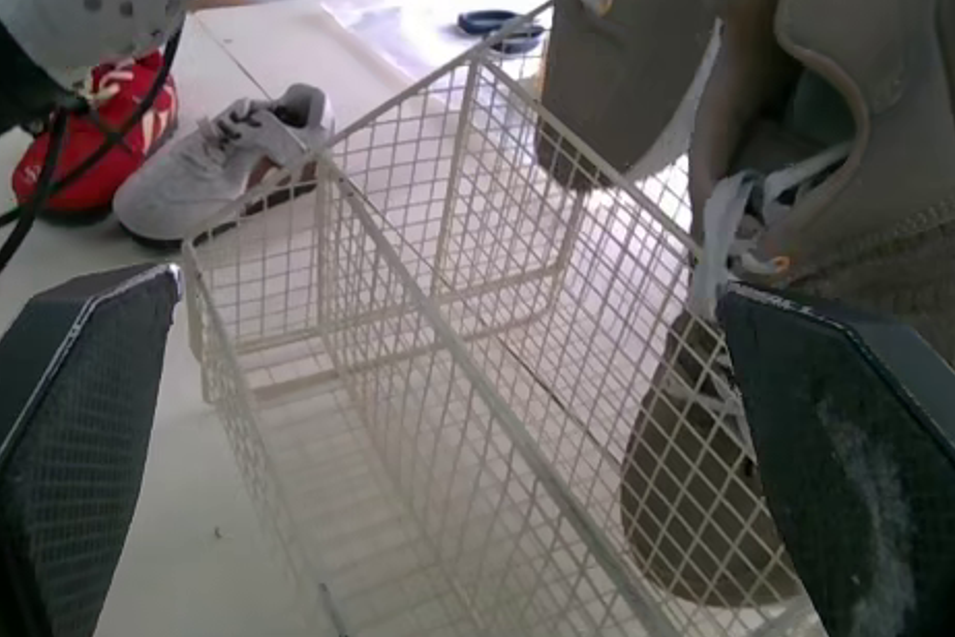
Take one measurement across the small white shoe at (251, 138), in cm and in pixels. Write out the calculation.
Physical span ~ 15.1 cm
Opposite edges: (125, 229), (320, 90)
Apparent span = sqrt((320 - 125)**2 + (229 - 90)**2) = 239 px
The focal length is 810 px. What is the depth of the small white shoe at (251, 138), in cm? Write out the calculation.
Depth = focal length * physical span / apparent span = 810 * 15.1 / 239 = 51.2 cm
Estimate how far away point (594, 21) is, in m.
0.268
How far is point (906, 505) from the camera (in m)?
0.066
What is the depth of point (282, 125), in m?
0.503
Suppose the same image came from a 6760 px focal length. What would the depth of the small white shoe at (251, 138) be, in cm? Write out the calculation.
Depth = focal length * physical span / apparent span = 6760 * 15.1 / 239 = 427.1 cm
